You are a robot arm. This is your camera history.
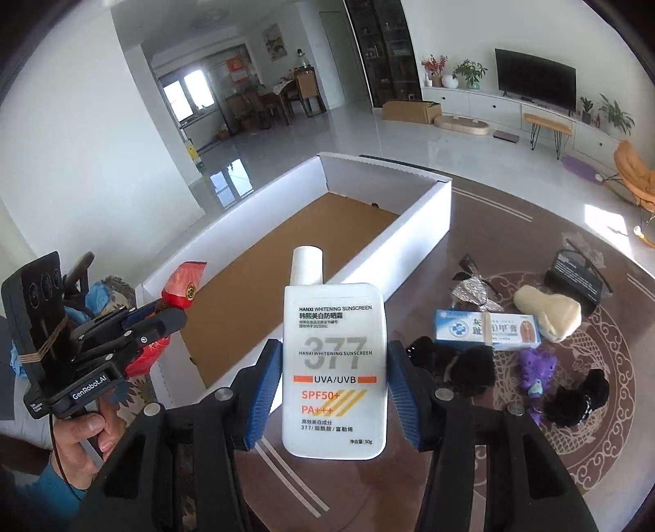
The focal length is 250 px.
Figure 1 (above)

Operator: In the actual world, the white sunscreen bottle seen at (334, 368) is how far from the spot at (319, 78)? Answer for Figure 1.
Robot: 441.1 cm
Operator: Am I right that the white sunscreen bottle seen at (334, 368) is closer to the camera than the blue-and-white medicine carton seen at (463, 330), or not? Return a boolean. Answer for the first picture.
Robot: True
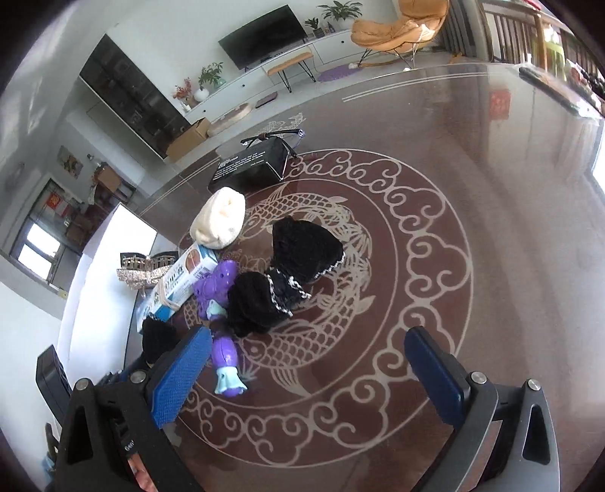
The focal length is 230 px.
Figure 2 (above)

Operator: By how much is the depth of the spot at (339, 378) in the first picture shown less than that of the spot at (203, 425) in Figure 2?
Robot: 5.0 cm
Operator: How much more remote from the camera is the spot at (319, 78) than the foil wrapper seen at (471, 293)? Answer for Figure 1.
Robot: 280.3 cm
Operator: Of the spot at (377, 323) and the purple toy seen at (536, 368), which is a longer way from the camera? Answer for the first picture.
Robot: The purple toy seen at (536, 368)
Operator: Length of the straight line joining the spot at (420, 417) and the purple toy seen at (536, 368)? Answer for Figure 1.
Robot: 24.6 cm
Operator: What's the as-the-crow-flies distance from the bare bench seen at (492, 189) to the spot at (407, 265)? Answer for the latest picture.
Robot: 10.7 cm
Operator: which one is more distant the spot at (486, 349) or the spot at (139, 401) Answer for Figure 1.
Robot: The spot at (139, 401)
